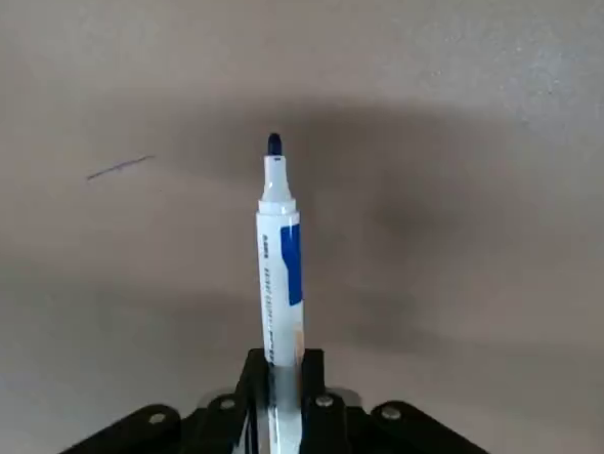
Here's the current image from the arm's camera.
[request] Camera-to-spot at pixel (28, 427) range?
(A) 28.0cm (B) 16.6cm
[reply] A
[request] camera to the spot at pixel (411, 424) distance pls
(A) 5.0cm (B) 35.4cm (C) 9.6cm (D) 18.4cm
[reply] C
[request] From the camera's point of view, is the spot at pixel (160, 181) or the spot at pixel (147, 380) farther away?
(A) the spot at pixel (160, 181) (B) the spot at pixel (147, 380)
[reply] B
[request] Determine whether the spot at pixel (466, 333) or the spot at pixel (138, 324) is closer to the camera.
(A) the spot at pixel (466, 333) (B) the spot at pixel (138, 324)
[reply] A
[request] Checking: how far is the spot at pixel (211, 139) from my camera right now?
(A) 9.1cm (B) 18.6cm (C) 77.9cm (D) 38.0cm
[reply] B
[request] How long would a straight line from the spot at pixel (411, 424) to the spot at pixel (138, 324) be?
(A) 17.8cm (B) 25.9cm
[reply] A
